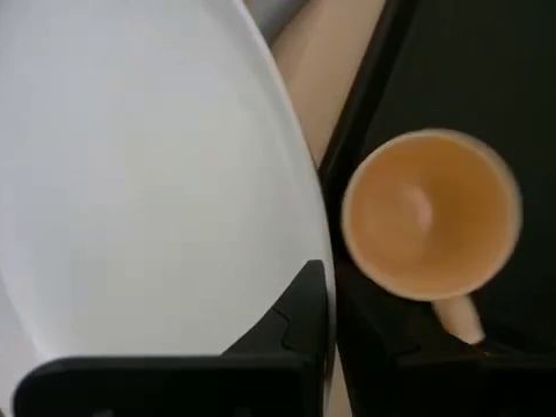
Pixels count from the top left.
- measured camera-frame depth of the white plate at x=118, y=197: 5.6in
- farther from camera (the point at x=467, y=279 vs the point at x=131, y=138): The point at x=467, y=279
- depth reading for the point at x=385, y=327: 2.6in
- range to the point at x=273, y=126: 4.5in
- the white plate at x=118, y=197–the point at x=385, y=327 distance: 4.4in
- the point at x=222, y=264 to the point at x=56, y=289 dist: 3.3in
